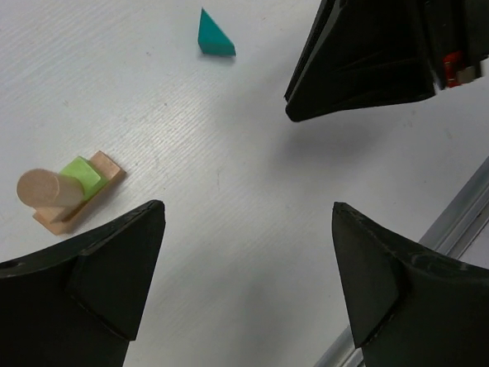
Measured from the fingertips, the aluminium rail at pixel (x=471, y=211) is 34cm away.
The lime-green block at pixel (x=81, y=172) sits 17cm from the gripper's fingertips.
The side-to-side move that centers the gripper on the teal triangular block at pixel (x=216, y=34) is 4cm to the left.
Measured sideways from the fingers, the position of the tan cylinder at pixel (x=45, y=188) is 13cm to the left.
To center on the wood block tower at pixel (x=70, y=189), the arm must translate left.
